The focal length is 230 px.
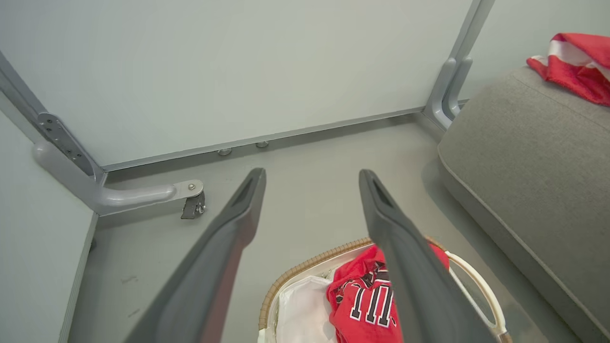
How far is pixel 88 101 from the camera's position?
1.396ft

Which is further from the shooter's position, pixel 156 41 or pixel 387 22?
pixel 387 22

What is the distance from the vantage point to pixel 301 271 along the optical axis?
0.33m

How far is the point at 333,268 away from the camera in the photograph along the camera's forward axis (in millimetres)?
362

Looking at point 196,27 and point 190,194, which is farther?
point 190,194

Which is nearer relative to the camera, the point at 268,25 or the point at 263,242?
the point at 268,25

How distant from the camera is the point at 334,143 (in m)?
0.74

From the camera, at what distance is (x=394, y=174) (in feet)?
2.14

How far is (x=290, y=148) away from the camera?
71.3cm

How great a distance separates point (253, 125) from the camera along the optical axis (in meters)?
0.59

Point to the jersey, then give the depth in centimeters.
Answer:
(361, 304), 29.4 centimeters

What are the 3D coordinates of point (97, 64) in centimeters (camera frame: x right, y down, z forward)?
(-36.9, -17.6, 39.0)

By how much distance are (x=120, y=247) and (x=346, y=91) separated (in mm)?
653

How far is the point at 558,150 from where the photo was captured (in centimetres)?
32.6

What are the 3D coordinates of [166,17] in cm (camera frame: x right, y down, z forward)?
(-23.6, -24.9, 38.0)

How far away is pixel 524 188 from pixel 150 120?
0.73 m

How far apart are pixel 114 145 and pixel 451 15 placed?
0.86 m

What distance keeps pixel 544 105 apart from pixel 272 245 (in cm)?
54.9
